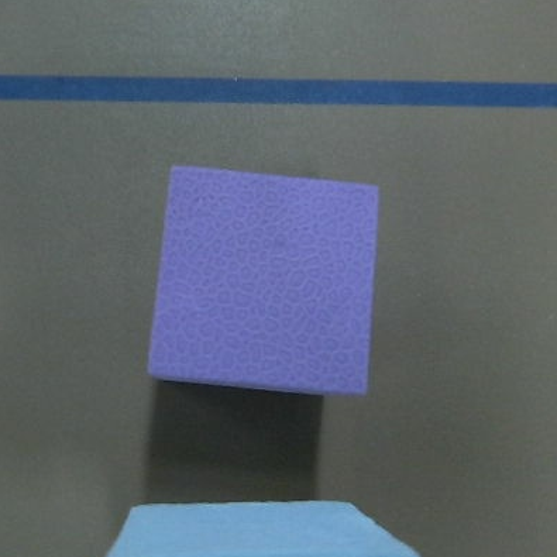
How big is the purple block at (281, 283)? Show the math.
True size ≈ 6.0 cm
Edge pixels: (159, 271), (371, 292)
Size in the image = √((371 - 159)² + (292 - 271)²) = 213 px
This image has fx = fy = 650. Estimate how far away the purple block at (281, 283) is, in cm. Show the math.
Distance = focal length × true size / size in the image = 650 × 6.0 / 213 = 18.3 cm
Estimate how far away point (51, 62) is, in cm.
25.6
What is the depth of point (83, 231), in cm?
24.6
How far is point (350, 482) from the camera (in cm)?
23.5
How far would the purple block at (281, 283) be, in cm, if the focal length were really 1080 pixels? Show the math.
Distance = focal length × true size / size in the image = 1080 × 6.0 / 213 = 30.4 cm
